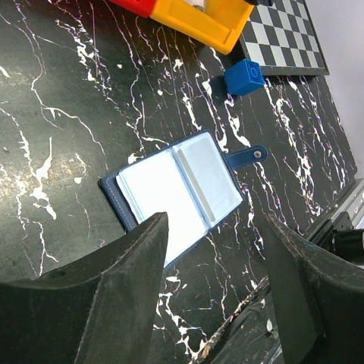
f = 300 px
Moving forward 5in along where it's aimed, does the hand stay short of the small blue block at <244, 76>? yes
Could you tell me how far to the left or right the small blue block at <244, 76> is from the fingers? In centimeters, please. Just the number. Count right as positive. 3.5
